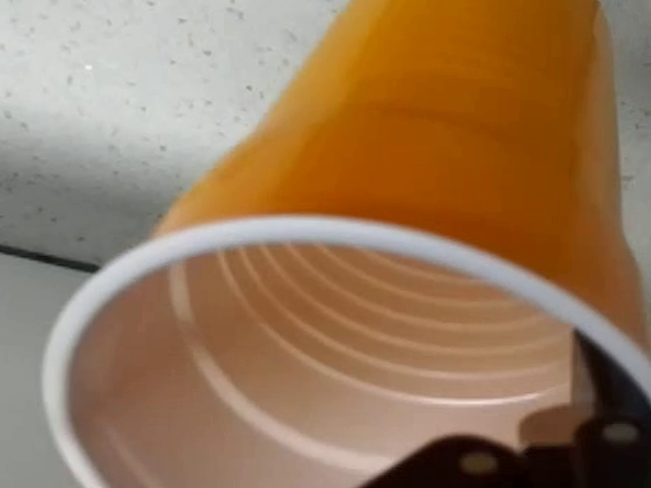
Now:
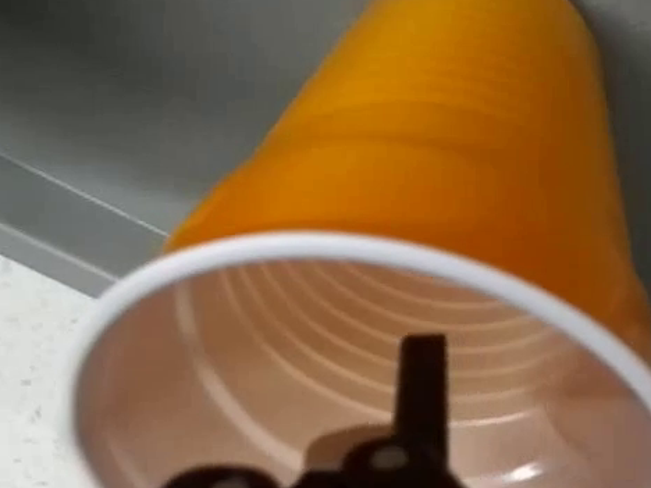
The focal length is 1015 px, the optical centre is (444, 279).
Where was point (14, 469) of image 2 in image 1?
[177, 34]
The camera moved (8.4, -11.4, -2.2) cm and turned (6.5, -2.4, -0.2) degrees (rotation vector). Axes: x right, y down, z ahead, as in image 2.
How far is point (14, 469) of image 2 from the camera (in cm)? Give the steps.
In image 1: (177, 34)
Lens distortion: small
With the camera's turn undone = (177, 34) rotated by (-6.5, 2.4, 0.2) degrees = (228, 154)
Parallax in y = 154 - 469 = -315 px
Pixels from centre = 154 - 279 = -125 px
Depth = (focal length * move down - pixels from centre * move ahead) / parallax = (1015 * (-11.4) - (-125) * (-2.2)) / (-315) = (-11571 - 275) / (-315) = -11846 / (-315) = 37.6 cm
